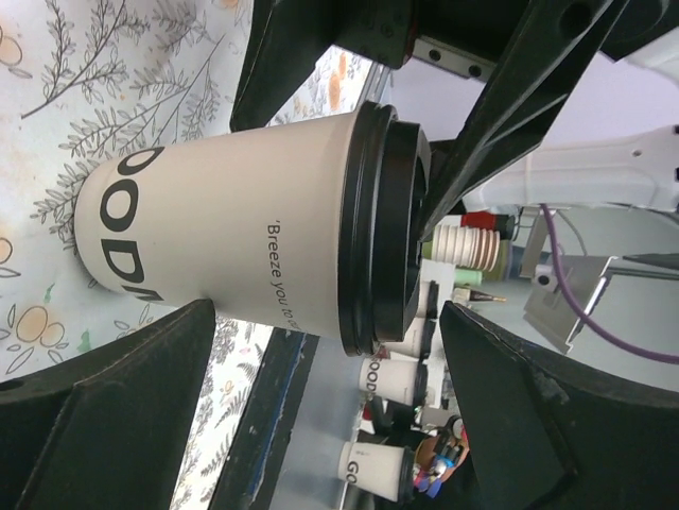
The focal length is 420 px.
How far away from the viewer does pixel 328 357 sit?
0.544m

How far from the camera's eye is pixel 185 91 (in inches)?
8.37

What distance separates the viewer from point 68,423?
0.067 meters

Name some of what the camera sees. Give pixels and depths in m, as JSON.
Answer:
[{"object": "lid", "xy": [382, 211], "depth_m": 0.114}]

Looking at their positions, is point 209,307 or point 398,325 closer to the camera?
point 398,325

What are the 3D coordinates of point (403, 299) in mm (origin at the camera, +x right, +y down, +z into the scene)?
(20, 11, 117)

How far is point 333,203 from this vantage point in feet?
0.375

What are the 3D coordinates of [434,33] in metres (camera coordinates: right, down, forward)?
(0.047, -0.102, 0.186)

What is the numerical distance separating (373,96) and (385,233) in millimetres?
564

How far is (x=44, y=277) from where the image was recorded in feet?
0.491

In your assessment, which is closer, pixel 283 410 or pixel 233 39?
pixel 233 39

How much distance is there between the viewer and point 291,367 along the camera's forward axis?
1.350 ft

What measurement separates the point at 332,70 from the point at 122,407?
416mm

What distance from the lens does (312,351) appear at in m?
0.471

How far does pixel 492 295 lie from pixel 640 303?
845mm

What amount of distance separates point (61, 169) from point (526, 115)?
0.173 metres

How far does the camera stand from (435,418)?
1.068 m

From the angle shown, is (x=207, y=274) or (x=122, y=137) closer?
(x=207, y=274)
